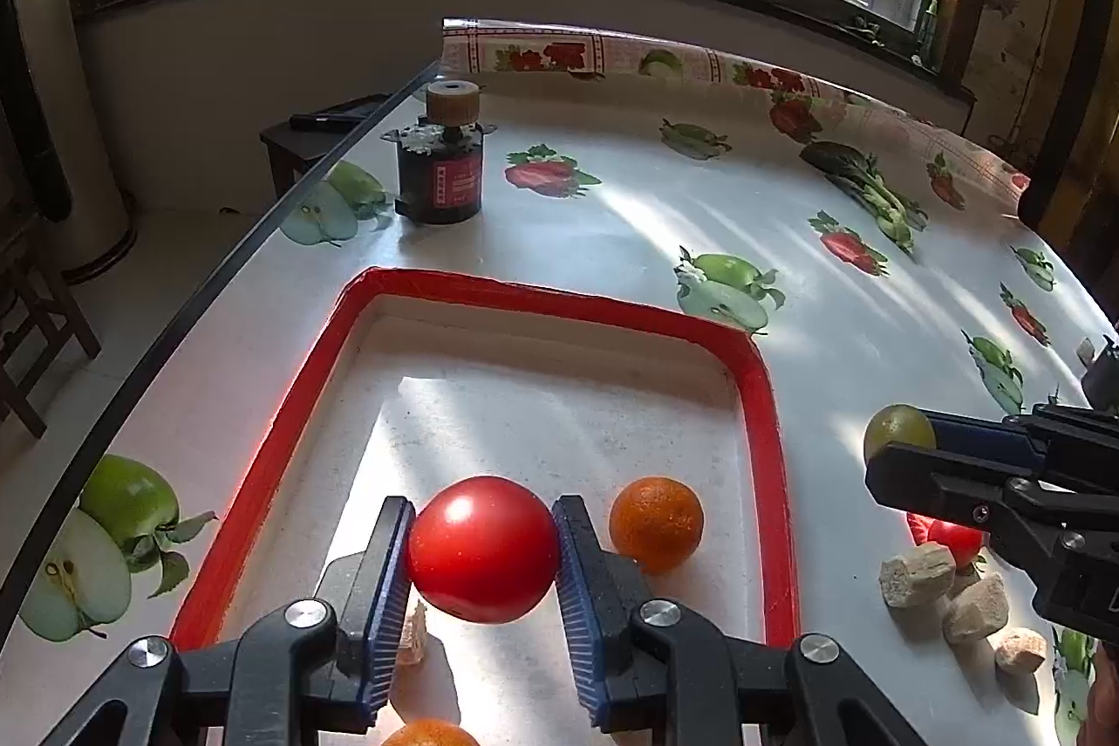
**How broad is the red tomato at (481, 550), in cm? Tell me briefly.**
3.1 centimetres wide.

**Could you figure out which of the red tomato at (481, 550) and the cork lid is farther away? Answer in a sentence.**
The cork lid is more distant.

